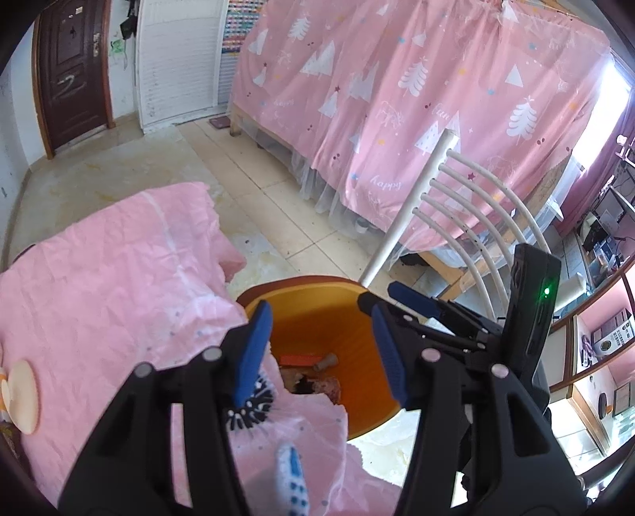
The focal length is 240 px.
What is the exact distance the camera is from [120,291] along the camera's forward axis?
0.483 ft

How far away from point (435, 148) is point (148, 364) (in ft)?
1.586

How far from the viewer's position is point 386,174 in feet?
3.442

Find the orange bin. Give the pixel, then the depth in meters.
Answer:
[369, 413], 0.273 meters

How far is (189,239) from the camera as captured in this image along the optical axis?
207mm

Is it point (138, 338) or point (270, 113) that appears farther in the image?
point (270, 113)

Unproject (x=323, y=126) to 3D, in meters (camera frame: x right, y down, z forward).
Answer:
(0.013, -0.642, 1.146)

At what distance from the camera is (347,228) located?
50.44 inches

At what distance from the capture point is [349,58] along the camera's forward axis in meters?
0.916

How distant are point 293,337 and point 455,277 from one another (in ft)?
2.834

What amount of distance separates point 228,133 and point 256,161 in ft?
1.667

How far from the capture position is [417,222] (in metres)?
0.968

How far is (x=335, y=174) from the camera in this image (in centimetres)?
117.0

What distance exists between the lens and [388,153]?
3.335 feet

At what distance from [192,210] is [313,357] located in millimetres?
371

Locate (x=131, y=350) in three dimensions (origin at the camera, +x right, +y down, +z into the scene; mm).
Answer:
(-135, 71, 125)

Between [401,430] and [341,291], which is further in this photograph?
[401,430]

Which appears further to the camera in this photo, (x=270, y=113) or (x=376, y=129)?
(x=270, y=113)
